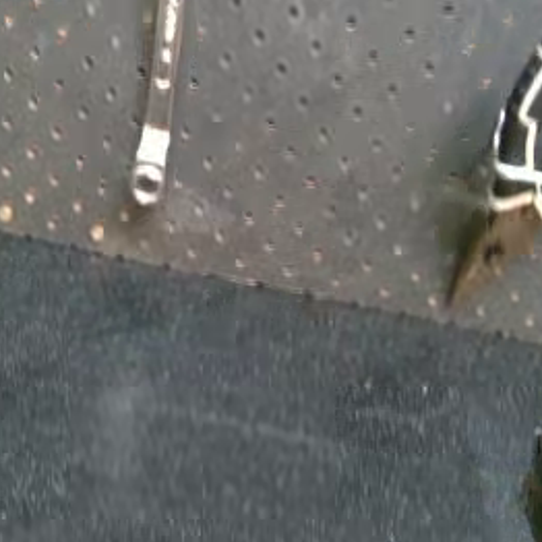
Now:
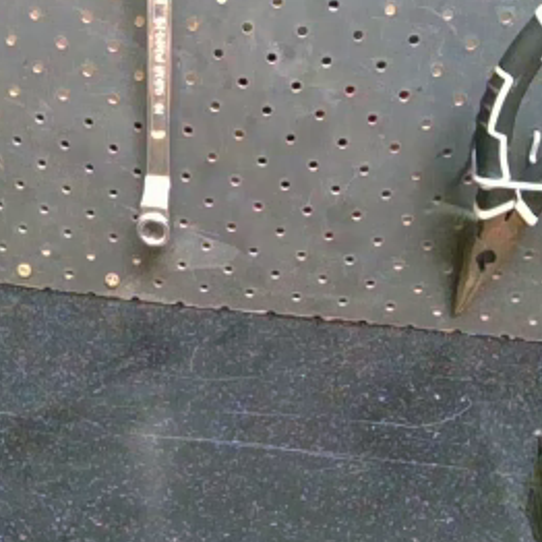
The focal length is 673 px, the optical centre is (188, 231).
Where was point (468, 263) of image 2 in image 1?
[473, 255]
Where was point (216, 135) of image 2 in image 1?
[224, 90]
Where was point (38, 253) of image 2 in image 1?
[21, 197]
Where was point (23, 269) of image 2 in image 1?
[4, 213]
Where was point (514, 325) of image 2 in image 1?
[509, 324]
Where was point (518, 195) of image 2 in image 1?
[538, 189]
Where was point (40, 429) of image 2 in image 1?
[7, 385]
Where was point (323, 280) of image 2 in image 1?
[319, 256]
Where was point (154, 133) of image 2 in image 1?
[158, 81]
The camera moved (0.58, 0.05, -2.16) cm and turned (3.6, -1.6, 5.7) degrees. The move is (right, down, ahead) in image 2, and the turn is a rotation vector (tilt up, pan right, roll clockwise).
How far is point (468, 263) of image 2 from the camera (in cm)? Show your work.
Match in image 1: (473, 255)
Lens distortion: small
Without the rotation = (473, 255) rotated by (-3.6, 1.6, -5.7) degrees = (499, 268)
Disparity in x = 499 − 468 = 31 px
Pixels from centre = 499 − 188 = 311 px
Depth = (focal length × move right − pixels from centre × move ahead) ÷ disparity = (673 × 0.58 − 311 × (-2.16)) ÷ 31 = (390.34 − (-671.76)) ÷ 31 = 1062.1 ÷ 31 = 34.3 cm
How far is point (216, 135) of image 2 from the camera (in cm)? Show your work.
Match in image 1: (224, 90)
Lens distortion: small
Without the rotation = (224, 90) rotated by (-3.6, 1.6, -5.7) degrees = (230, 130)
Disparity in x = 230 − 216 = 14 px
Pixels from centre = 230 − 188 = 42 px
Depth = (focal length × move right − pixels from centre × move ahead) ÷ disparity = (673 × 0.58 − 42 × (-2.16)) ÷ 14 = (390.34 − (-90.72)) ÷ 14 = 481.06 ÷ 14 = 34.4 cm
